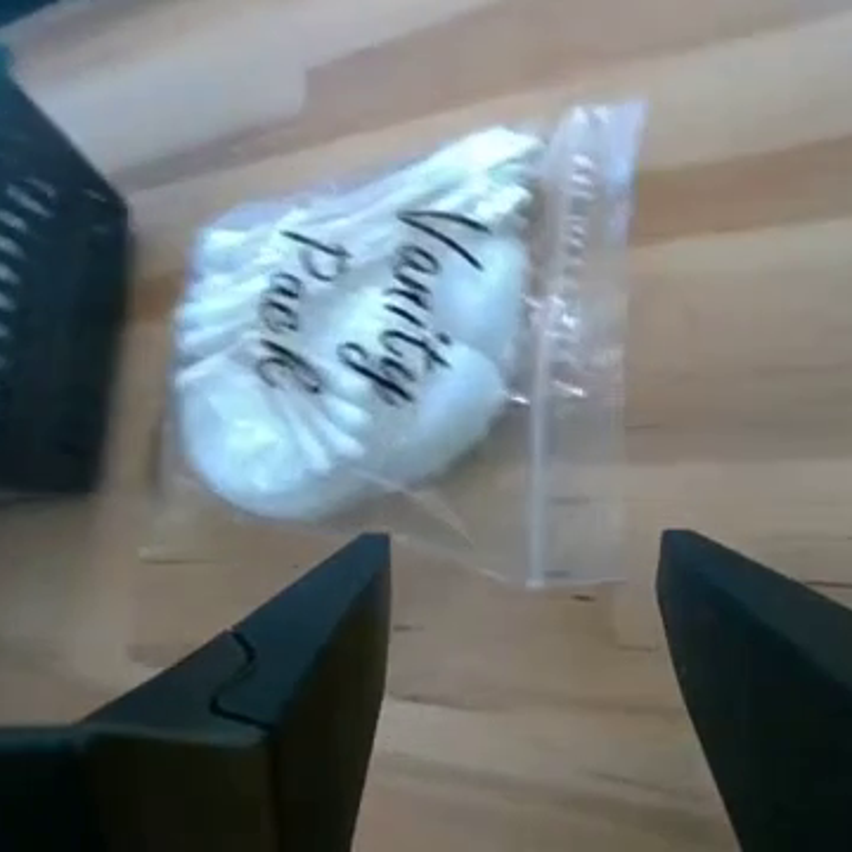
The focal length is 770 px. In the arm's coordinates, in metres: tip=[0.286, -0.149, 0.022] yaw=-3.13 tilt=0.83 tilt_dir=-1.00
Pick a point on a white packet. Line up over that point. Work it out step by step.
White packet: at (394, 405)
Going straight down, the gripper lands at: (607, 576)
Offset right in the picture ≈ -0.029 m
Offset up in the picture ≈ 0.029 m
Picture right, in the arm's axes = (cos(yaw), sin(yaw)) = (cos(-3.13), sin(-3.13)) = (-1.000, -0.012)
Picture up, in the arm's axes = (-sin(yaw), cos(yaw)) = (0.012, -1.000)
Move = offset right * picture right + offset up * picture up = -0.029 * (-1.000, -0.012) + 0.029 * (0.012, -1.000) = (0.029, -0.029) m
Goal = tip + move = (0.286, -0.149) + (0.029, -0.029) = (0.315, -0.178) m
Length of the move = sqrt(0.029^2 + (-0.029)^2) = 0.041 m
Lined up before the move (within 0.02 m)? 0.041 >= 0.02, so no
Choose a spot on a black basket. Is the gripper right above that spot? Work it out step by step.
Black basket: at (1, 436)
Going straight down, the gripper lands at: (607, 576)
Offset right in the picture ≈ -0.126 m
Offset up in the picture ≈ 0.034 m
Picture right, in the arm's axes = (cos(yaw), sin(yaw)) = (cos(-3.13), sin(-3.13)) = (-1.000, -0.012)
Picture up, in the arm's axes = (-sin(yaw), cos(yaw)) = (0.012, -1.000)
Move = offset right * picture right + offset up * picture up = -0.126 * (-1.000, -0.012) + 0.034 * (0.012, -1.000) = (0.126, -0.032) m
Goal = tip + move = (0.286, -0.149) + (0.126, -0.032) = (0.412, -0.181) m
Length of the move = sqrt(0.126^2 + (-0.032)^2) = 0.130 m
Lined up (within 0.02 m)? 0.130 >= 0.02, so no
